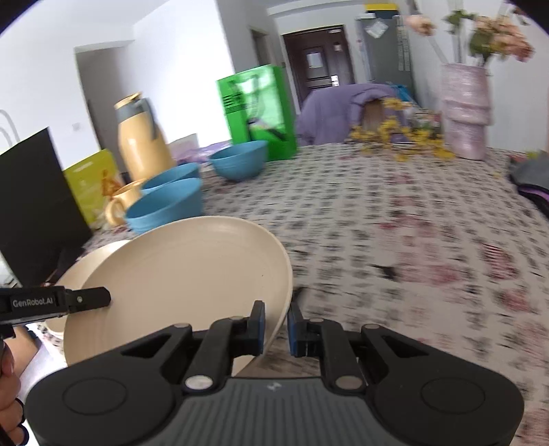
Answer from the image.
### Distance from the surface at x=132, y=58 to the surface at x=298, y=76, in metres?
Approximately 2.984 m

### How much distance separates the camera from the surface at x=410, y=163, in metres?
Approximately 0.484 m

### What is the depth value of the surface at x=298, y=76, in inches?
Approximately 158.5 in

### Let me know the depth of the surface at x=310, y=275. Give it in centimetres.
Approximately 27.0 cm

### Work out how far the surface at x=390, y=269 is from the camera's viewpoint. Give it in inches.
Approximately 9.8 in

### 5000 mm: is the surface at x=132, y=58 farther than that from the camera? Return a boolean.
False

